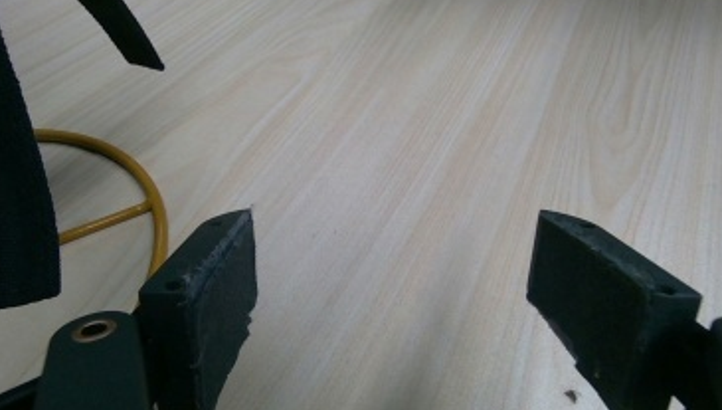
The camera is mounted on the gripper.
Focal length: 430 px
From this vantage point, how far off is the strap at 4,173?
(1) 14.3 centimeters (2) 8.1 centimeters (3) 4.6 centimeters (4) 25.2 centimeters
2

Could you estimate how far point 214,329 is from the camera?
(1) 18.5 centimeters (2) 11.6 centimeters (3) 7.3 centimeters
3

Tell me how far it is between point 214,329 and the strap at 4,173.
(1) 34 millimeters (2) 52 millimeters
2

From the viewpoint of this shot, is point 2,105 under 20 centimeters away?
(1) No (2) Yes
2

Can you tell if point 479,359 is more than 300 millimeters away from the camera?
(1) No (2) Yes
1

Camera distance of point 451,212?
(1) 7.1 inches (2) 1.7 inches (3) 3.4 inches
1

